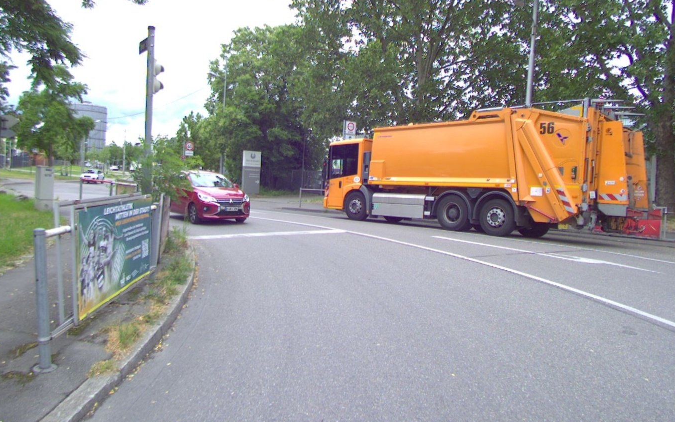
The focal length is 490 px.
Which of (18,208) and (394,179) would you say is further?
(394,179)

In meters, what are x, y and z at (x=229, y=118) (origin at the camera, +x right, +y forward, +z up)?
(-7.70, 34.32, 6.28)

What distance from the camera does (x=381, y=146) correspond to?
55.4ft

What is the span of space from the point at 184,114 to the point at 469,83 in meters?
30.9

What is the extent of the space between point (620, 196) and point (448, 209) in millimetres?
4316

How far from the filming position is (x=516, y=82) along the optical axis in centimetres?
3024

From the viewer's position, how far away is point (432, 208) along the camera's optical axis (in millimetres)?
15353

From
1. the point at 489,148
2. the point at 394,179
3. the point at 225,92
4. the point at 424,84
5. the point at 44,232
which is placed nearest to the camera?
the point at 44,232

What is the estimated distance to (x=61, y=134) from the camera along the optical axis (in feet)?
174

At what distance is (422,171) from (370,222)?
2236mm

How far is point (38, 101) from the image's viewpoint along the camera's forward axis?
52.3m

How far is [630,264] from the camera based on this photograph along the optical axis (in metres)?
9.18

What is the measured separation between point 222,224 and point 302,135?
97.5 ft

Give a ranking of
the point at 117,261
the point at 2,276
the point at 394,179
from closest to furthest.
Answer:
the point at 117,261 → the point at 2,276 → the point at 394,179

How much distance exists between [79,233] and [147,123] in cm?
418

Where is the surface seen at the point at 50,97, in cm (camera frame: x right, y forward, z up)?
(-3266, 5307, 1245)

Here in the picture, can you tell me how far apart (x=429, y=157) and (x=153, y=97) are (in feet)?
31.9

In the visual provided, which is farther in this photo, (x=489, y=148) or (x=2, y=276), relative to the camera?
(x=489, y=148)

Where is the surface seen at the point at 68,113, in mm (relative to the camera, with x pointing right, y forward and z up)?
(-31296, 54620, 10810)

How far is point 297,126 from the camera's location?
37.8 metres

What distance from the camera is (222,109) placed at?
119ft

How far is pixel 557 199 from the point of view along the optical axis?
12.8 meters

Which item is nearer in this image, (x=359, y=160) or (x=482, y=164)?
(x=482, y=164)
